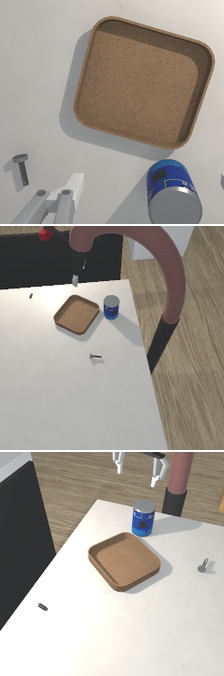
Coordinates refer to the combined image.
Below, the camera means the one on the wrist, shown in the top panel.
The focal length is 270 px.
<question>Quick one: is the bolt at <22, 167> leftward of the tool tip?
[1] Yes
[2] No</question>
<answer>[1] Yes</answer>
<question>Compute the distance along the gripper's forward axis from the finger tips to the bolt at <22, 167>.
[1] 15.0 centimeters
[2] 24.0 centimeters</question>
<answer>[2] 24.0 centimeters</answer>
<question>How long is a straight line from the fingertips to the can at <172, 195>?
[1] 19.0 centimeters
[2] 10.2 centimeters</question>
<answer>[1] 19.0 centimeters</answer>
